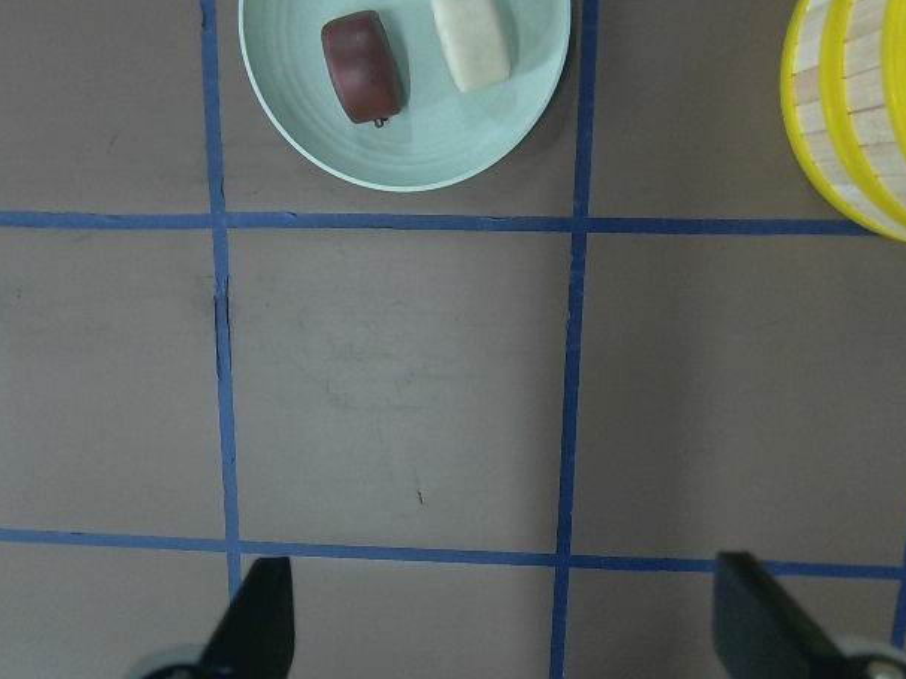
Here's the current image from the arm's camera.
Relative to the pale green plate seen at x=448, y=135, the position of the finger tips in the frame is lower.
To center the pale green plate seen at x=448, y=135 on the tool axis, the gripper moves 1.0 centimeters to the left and 14.7 centimeters up.
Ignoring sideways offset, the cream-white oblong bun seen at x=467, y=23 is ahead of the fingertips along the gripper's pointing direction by 27.2 centimeters.
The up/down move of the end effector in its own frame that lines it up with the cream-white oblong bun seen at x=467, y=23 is 20.8 centimeters up.
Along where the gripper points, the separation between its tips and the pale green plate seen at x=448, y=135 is 29.6 centimeters.
